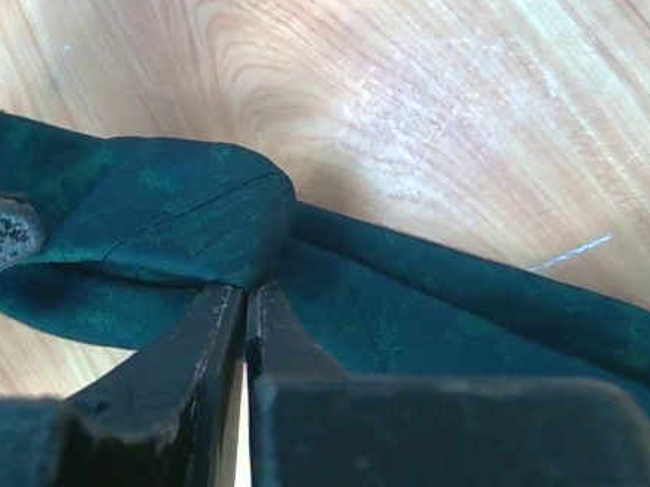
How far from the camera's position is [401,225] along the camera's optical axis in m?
0.170

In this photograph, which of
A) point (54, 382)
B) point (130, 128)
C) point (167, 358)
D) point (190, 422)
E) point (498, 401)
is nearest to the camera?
point (498, 401)

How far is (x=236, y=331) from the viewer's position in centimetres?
11.3

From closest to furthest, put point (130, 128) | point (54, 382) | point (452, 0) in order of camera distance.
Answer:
1. point (452, 0)
2. point (130, 128)
3. point (54, 382)

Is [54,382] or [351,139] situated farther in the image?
[54,382]

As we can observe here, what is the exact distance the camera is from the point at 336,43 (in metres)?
0.170

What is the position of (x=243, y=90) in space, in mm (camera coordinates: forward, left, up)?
(181, 24, 44)

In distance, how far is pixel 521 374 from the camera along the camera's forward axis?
0.513 ft

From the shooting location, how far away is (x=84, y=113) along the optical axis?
0.204 meters

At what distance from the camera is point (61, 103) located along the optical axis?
20.7 centimetres

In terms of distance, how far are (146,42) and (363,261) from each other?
0.315 feet

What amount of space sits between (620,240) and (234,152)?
0.091 metres

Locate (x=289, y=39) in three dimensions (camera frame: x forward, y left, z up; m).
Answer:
(0.174, 0.010, 0.057)

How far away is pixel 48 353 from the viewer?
0.224m

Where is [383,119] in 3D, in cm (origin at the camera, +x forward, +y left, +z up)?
(16.8, -1.5, 3.2)

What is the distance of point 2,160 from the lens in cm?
14.9

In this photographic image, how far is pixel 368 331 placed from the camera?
163 millimetres

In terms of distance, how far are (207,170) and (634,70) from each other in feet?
0.320

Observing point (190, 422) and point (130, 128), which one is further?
point (130, 128)

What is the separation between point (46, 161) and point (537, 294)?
0.121 meters

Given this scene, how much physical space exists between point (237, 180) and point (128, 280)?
0.116ft

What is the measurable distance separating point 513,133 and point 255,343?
90 millimetres
